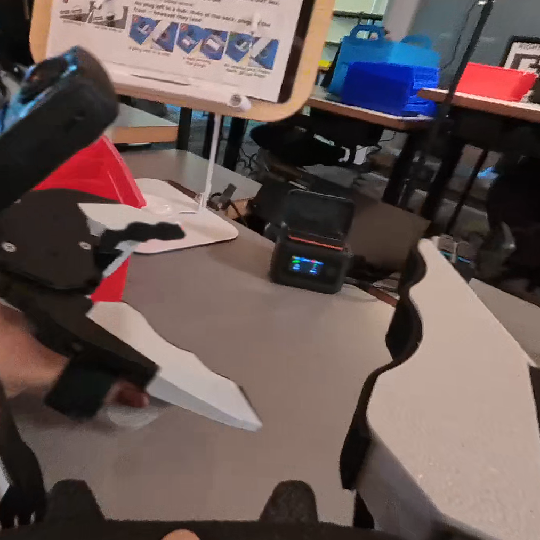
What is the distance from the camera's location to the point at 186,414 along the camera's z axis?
11.15 inches

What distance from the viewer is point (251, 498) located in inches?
9.75

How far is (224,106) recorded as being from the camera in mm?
472

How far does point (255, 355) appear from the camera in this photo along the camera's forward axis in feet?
1.177

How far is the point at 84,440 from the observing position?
243 millimetres

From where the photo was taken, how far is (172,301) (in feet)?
1.287

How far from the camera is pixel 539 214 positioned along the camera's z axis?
177.7cm

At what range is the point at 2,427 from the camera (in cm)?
6.4
